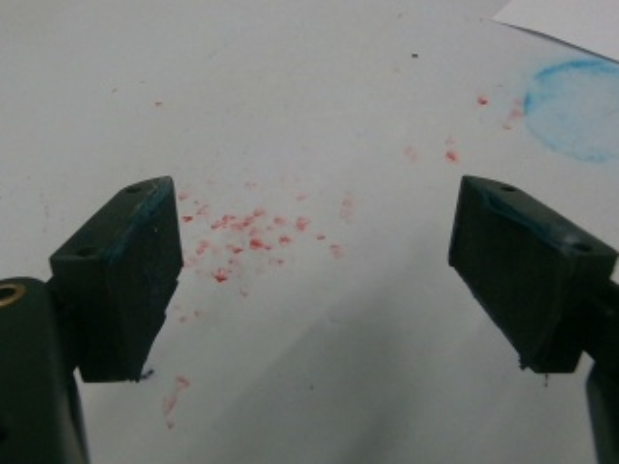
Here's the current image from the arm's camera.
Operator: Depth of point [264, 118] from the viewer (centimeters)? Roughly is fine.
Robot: Roughly 18 cm from the viewpoint.
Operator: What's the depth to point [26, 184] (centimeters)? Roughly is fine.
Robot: Its depth is about 19 cm.
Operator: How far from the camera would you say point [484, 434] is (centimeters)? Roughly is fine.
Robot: Around 11 cm.
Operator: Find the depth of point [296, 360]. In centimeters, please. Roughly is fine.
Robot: 13 cm from the camera.
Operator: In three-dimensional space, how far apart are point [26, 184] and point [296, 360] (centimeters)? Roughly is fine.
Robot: Straight line: 15 cm.
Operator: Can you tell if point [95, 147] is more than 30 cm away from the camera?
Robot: no
